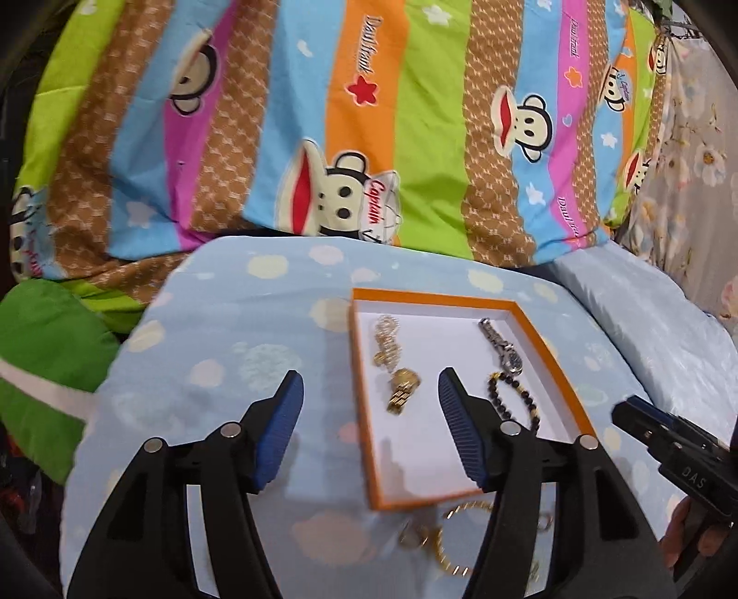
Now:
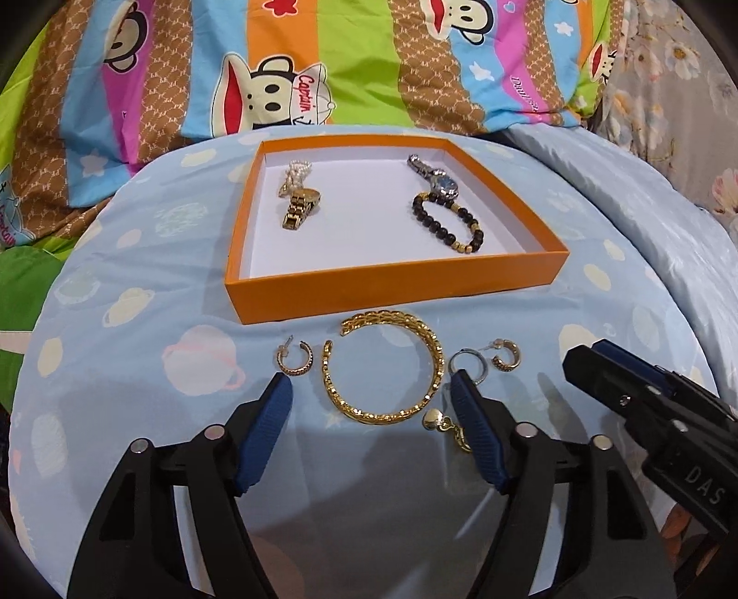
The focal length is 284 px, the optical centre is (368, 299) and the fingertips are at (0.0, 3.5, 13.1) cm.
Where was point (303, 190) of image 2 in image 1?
[406, 374]
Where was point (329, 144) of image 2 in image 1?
[415, 301]
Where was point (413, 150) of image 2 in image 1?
[484, 312]
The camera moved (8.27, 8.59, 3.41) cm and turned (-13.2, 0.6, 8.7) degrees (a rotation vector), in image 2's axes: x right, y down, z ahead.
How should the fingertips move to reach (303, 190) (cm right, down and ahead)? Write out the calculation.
In image 1: (406, 374)
Lens distortion: too large to triangulate
Depth ≈ 20.2 cm
Right of the camera ≈ -5.0 cm
Down from the camera ≈ -8.3 cm
Offset = (right, down, depth) − fingertips = (-5.0, -8.3, 20.2) − (0.0, 3.5, 13.1) = (-5.0, -11.8, 7.1) cm
Is that point where the fingertips would close? no
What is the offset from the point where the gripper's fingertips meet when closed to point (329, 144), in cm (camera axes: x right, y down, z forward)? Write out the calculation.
In image 1: (415, 301)
Lens distortion: too large to triangulate
Depth ≈ 26.1 cm
Right of the camera ≈ -4.1 cm
Down from the camera ≈ -16.0 cm
Offset = (right, down, depth) − fingertips = (-4.1, -16.0, 26.1) − (0.0, 3.5, 13.1) = (-4.1, -19.5, 13.0) cm
Is that point where the fingertips would close? no
